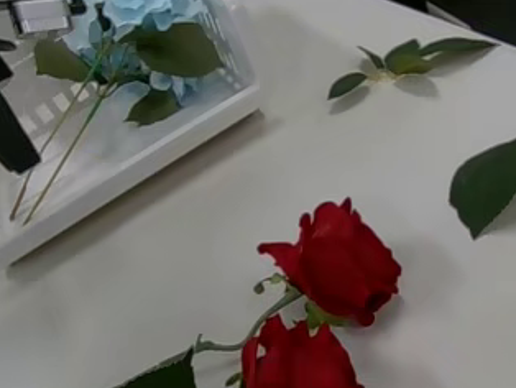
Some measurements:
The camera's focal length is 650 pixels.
1. Would you say the red bloom located at (337, 260) is wider than 6 inches?
No.
